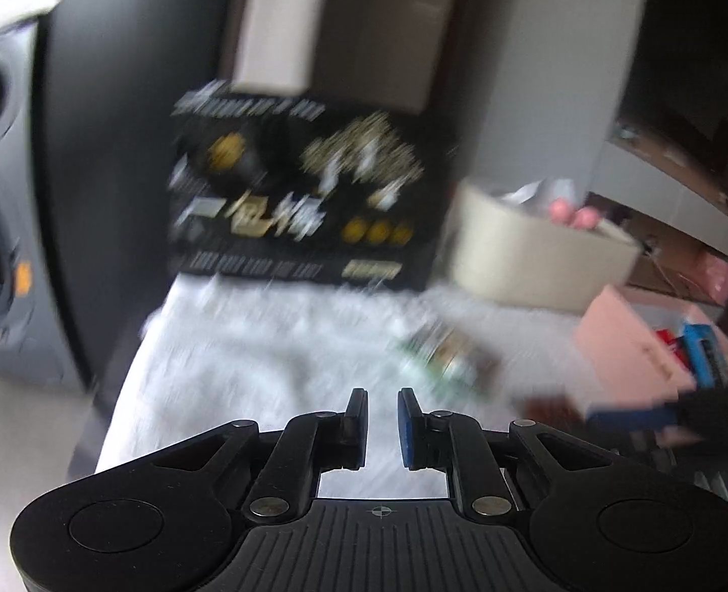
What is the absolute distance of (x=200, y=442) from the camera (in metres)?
0.081

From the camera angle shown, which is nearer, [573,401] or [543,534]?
[543,534]

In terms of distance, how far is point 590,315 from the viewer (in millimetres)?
315

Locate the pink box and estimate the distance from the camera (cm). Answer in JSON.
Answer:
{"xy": [626, 346], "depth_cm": 26.3}

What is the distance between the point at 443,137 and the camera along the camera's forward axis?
297 millimetres

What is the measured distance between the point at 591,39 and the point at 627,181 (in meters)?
0.543

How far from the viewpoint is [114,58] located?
15.23 inches

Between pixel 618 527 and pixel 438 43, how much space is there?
36.79 inches

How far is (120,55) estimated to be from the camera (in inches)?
15.25

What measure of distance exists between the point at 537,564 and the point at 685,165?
1.969 metres

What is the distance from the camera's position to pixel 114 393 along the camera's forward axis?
29.14 inches

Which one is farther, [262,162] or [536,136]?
[536,136]

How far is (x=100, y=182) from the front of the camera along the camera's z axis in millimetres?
492

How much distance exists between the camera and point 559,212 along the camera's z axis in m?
0.313

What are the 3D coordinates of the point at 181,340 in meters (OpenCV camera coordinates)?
(-0.124, 0.029, 0.234)

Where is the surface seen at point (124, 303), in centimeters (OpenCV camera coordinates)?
(-46.3, 1.1, 62.3)

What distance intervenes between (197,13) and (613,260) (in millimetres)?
615

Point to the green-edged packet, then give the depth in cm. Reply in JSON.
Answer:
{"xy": [445, 356], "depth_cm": 24.8}

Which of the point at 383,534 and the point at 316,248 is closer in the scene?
the point at 383,534
